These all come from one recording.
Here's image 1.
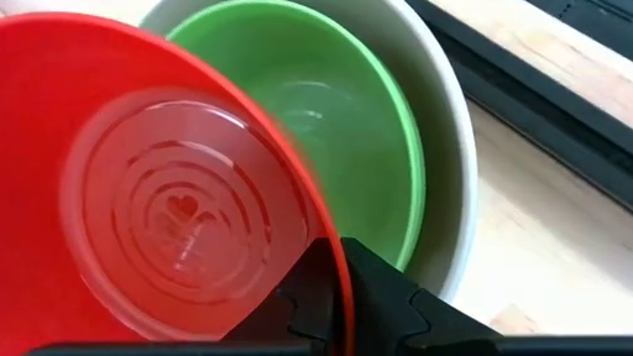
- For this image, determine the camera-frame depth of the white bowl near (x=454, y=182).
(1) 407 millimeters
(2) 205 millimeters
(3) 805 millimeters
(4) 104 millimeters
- 4
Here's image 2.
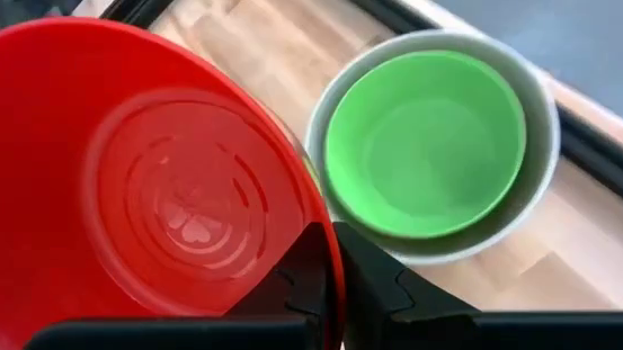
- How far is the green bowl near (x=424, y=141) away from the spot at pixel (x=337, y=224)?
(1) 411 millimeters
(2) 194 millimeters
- 2
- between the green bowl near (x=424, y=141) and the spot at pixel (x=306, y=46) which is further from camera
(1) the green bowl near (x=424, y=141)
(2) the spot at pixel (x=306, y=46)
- 2
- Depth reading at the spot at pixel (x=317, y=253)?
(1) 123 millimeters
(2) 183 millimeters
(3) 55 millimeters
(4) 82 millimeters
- 4
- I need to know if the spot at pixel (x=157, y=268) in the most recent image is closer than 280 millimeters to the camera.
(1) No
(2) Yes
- 2
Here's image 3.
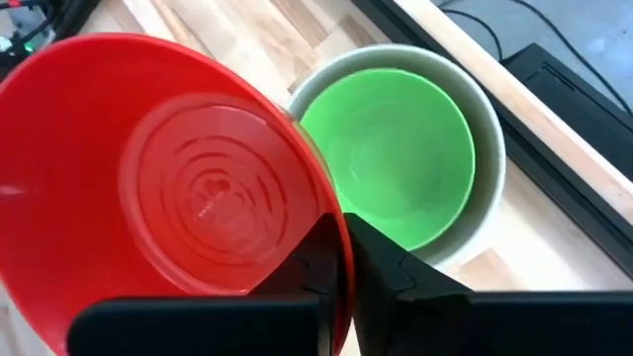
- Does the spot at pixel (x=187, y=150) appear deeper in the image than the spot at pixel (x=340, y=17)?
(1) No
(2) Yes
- 1
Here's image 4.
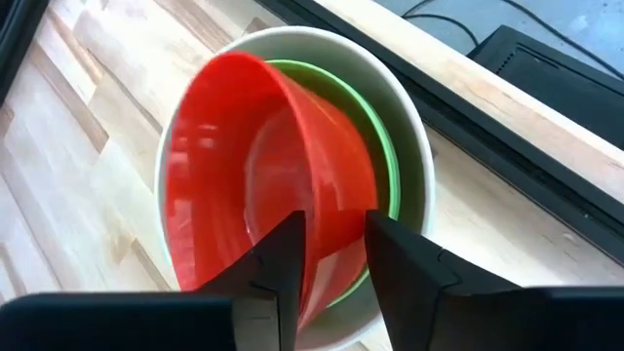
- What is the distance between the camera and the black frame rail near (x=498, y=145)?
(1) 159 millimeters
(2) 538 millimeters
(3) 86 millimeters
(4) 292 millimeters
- 1
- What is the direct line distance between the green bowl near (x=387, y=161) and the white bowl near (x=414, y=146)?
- 13 millimeters
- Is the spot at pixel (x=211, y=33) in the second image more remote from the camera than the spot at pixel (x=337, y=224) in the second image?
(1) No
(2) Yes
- 2
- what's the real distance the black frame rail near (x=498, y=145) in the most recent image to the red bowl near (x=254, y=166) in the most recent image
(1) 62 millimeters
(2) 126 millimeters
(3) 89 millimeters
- 2
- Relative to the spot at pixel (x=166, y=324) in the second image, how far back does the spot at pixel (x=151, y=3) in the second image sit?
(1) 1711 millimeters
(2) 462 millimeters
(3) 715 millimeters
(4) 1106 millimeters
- 2
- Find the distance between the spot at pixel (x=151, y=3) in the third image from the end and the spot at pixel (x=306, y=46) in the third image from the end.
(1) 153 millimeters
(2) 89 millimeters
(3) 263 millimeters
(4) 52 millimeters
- 3
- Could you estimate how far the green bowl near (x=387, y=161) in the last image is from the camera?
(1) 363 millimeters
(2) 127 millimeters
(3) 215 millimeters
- 2
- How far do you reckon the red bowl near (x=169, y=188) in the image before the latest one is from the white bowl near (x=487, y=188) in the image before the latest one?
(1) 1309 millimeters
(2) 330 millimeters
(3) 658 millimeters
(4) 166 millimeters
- 4
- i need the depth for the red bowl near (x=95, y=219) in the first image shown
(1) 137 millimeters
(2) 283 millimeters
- 1
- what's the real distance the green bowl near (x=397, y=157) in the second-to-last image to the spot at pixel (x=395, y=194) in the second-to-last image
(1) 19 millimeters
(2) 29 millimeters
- 2
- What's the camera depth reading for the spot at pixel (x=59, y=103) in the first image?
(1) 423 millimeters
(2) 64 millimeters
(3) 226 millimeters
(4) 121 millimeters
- 4
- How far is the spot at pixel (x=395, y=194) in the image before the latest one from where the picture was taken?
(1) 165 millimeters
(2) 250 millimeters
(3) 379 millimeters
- 2
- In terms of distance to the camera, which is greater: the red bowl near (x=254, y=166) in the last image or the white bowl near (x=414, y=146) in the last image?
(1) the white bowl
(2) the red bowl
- 2
